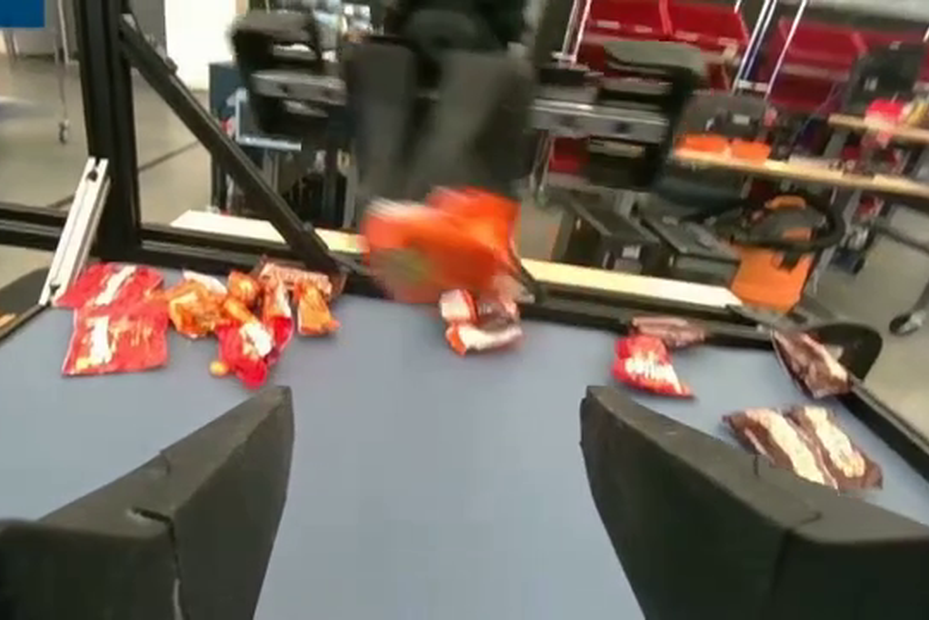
Input: Tell me the sideways offset of the candy seen at (764, 429) relative to the end effector.
Output: The lateral move that lines the hand up with the candy seen at (764, 429) is 272 mm to the right.
Input: What is the forward (approach-axis) distance from the jaw tips to the candy seen at (764, 429)?
Output: Projected onto the approach axis, the distance from the fingertips to the candy seen at (764, 429) comes to 262 mm.
Input: In the wrist-mounted camera's picture, how far above or below the tool's aim does the candy seen at (764, 429) appear?
Output: In the gripper frame, the vertical correction needed to align with the candy seen at (764, 429) is 172 mm down.
